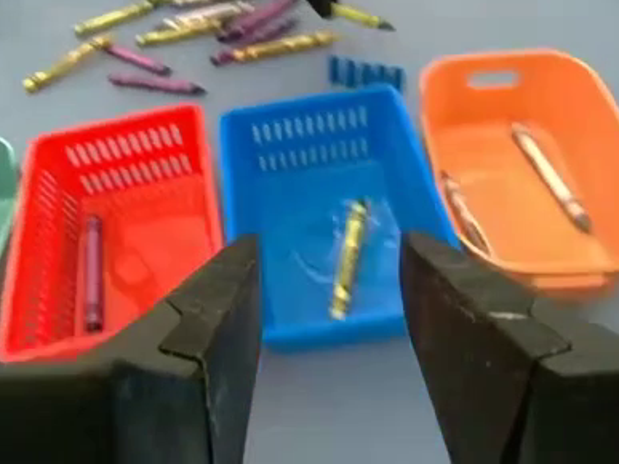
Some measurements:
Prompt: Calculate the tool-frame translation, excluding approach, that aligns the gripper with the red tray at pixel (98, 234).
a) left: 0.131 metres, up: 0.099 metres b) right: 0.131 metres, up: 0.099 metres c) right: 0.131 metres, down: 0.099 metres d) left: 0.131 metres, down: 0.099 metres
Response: d)

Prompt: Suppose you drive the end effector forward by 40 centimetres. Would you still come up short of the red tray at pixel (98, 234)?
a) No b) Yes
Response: a)

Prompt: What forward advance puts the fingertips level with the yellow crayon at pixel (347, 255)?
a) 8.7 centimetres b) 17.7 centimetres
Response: b)

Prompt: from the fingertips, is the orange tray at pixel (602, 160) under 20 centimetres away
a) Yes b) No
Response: b)

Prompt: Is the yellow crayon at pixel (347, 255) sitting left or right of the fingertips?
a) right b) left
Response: a)

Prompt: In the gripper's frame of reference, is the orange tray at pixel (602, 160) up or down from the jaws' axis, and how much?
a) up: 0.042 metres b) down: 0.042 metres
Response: b)

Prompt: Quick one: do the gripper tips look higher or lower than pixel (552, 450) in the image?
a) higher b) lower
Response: a)

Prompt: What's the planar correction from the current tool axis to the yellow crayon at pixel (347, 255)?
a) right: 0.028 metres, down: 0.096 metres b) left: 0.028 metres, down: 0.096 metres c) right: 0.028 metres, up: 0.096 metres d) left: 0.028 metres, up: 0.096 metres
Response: a)

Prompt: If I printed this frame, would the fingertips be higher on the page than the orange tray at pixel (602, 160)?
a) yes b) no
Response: b)

